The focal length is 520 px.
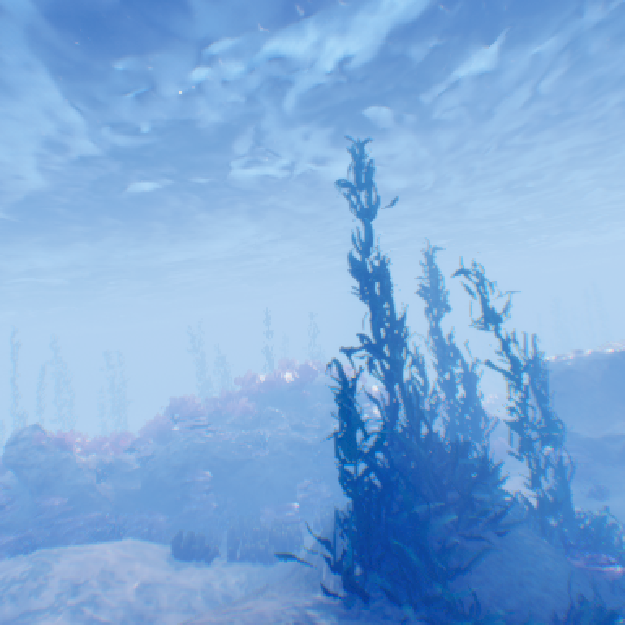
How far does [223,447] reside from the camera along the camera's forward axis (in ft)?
60.1

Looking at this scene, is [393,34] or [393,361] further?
[393,34]

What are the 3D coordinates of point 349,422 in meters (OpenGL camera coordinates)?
(0.52, -1.59, -8.14)

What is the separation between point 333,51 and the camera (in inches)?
524

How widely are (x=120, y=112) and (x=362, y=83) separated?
7483 mm

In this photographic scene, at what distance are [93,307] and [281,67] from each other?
4886 centimetres

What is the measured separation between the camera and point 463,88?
16.8 m

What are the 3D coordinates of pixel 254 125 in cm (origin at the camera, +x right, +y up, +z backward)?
(-204, 647, -1709)

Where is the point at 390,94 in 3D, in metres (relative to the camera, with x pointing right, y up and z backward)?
(2.51, 7.15, -16.42)

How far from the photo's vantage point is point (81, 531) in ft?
45.6

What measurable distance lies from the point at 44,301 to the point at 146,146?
118 feet

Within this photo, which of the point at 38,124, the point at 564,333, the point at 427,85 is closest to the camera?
the point at 38,124

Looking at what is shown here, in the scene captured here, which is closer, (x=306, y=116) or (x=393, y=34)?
(x=393, y=34)

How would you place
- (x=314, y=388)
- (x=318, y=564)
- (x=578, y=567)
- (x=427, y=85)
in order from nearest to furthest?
(x=318, y=564), (x=578, y=567), (x=427, y=85), (x=314, y=388)

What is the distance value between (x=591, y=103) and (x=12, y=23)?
19.7 meters

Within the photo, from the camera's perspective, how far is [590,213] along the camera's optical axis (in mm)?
41977

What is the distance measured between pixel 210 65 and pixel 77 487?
12.6m

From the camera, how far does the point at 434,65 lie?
1498 cm

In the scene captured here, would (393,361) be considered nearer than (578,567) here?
Yes

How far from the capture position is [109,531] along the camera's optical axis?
46.1ft

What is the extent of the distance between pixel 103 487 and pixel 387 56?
15.2 meters

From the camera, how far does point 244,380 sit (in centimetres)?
2323

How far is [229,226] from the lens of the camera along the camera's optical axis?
98.4 feet
